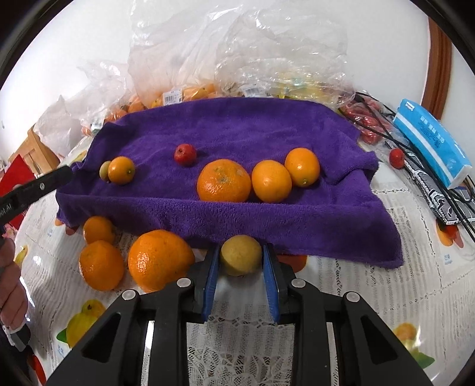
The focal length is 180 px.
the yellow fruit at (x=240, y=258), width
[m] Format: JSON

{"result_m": 0.025}

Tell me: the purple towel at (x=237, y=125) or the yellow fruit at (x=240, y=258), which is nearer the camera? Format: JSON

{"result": "yellow fruit"}

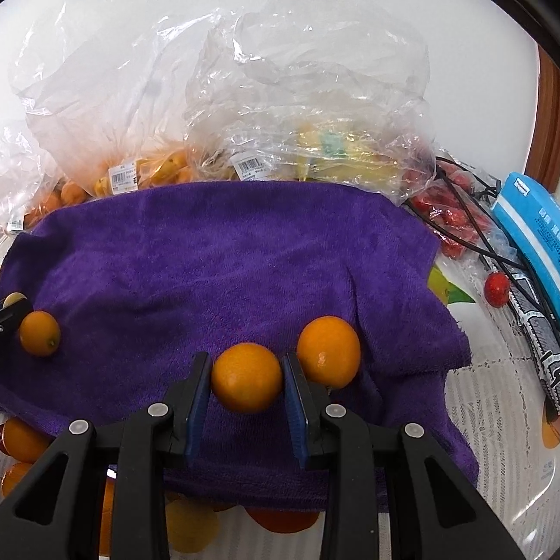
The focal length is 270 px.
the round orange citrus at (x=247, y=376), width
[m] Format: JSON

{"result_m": 0.028}

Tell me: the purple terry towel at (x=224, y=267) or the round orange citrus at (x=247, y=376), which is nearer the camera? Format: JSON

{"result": "round orange citrus"}

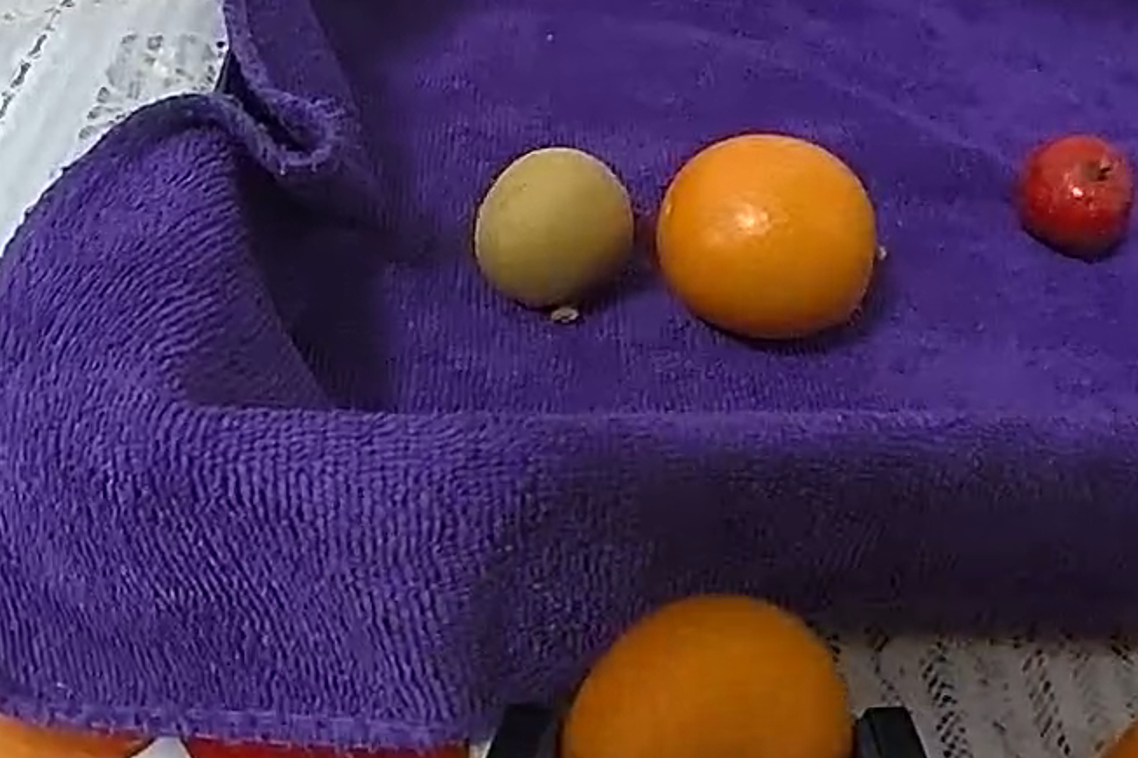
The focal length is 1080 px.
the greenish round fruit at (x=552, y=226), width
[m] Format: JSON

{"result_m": 0.025}

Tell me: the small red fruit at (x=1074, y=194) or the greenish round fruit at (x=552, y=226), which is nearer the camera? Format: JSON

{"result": "greenish round fruit"}

